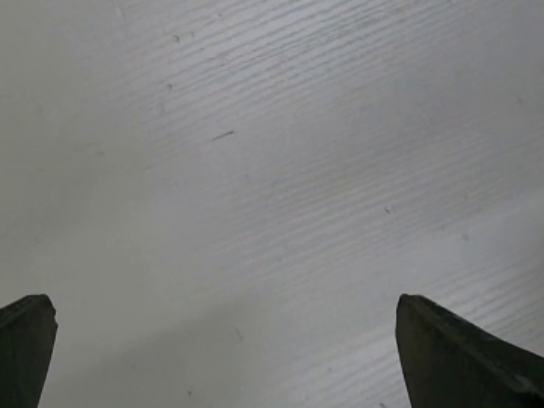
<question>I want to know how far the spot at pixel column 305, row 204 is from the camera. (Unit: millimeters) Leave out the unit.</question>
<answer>261</answer>
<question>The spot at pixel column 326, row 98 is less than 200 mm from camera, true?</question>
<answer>no</answer>
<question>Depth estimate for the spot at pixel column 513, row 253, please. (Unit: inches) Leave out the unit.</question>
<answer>11.3</answer>
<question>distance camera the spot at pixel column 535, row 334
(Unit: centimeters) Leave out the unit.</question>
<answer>29.2</answer>
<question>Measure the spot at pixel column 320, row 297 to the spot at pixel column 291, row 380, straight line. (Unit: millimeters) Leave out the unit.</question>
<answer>40</answer>
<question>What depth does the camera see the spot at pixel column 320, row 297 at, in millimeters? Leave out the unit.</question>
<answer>266</answer>
